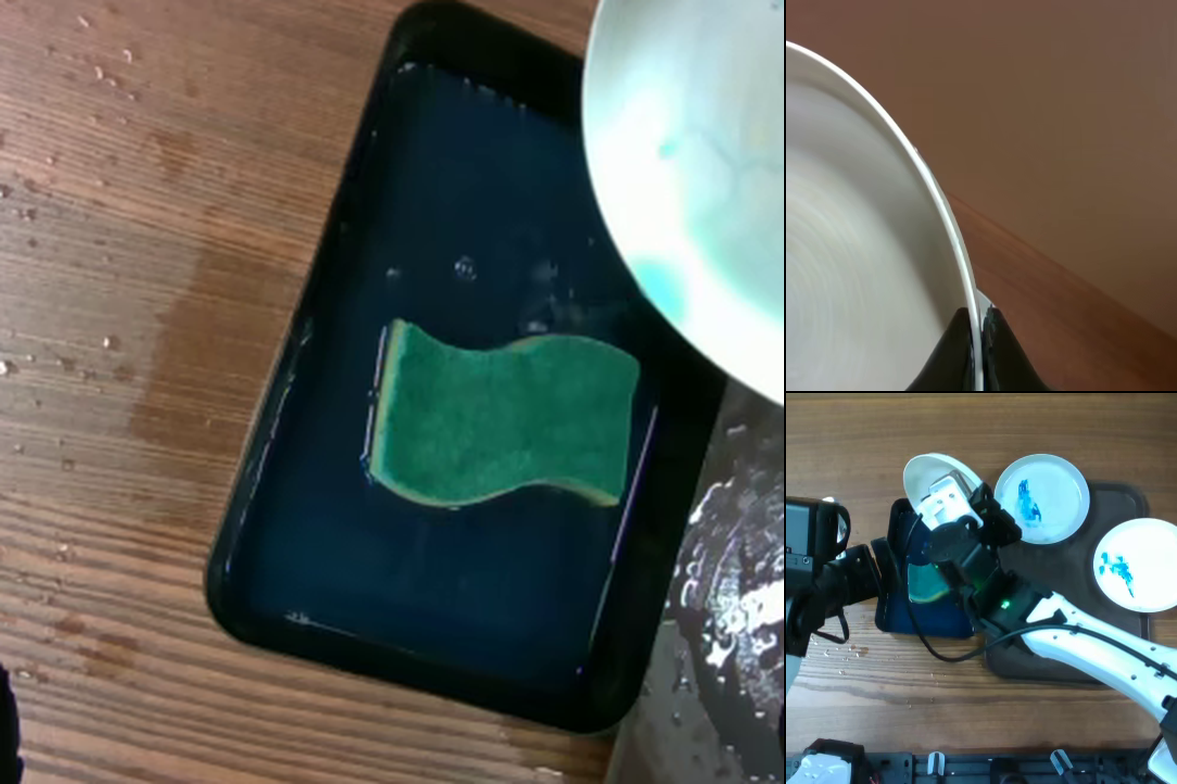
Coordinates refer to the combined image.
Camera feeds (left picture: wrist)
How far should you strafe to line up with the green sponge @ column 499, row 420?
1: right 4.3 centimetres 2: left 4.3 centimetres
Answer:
1
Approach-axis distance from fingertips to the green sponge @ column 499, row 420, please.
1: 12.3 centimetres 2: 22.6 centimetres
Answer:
2
